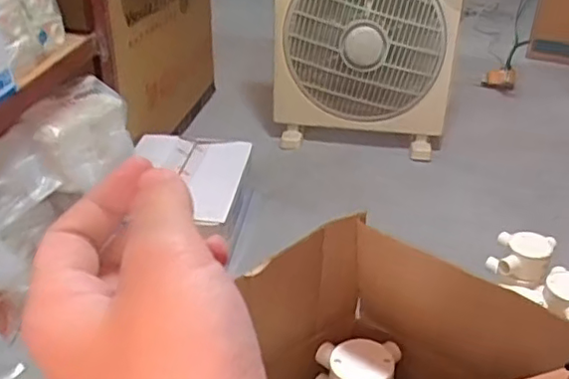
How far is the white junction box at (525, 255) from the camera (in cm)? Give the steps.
Endpoints: (487, 257), (548, 273)
True size ≈ 9.5 cm
Apparent size = sqrt((548 - 487)^2 + (273 - 257)^2) = 63 px
Focal length ≈ 610 px
Distance = focal length * true size / apparent size = 610 * 9.5 / 63 = 92.0 cm
